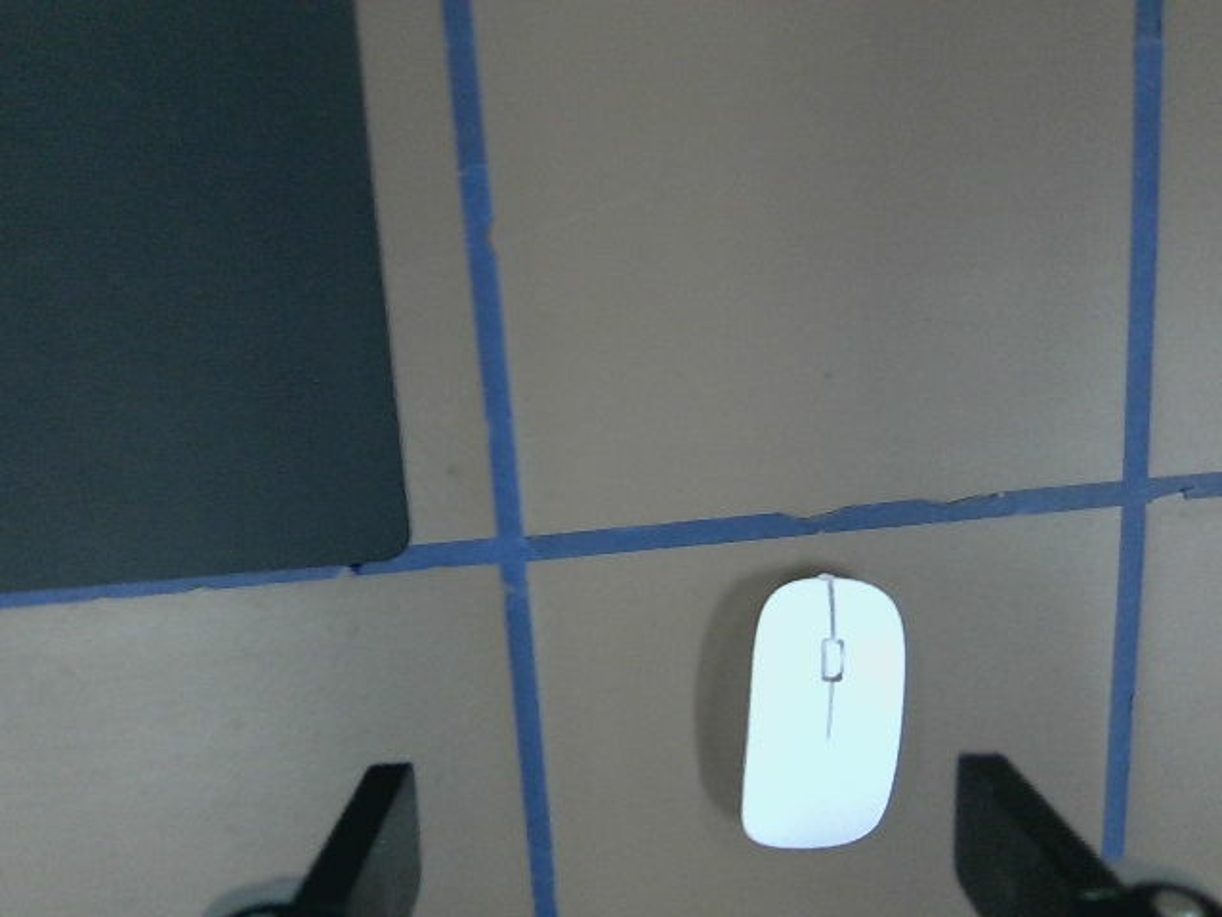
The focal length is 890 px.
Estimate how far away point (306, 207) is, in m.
0.304
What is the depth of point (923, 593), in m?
0.346
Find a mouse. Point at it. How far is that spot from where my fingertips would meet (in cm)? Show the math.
Where the fingertips would meet: pixel (680, 778), depth ≈ 16.0 cm
Mouse: pixel (825, 707), depth ≈ 33.0 cm
Forward = object depth - fingertip depth = 33.0 - 16.0 = 17.0 cm
Right of the fingertips ≈ 6.6 cm
Down from the fingertips ≈ 3.5 cm
Total distance = √(forward² + right² + down²) = √(17.0² + 6.6² + 3.5²) = 18.6 cm
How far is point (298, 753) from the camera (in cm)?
34.7
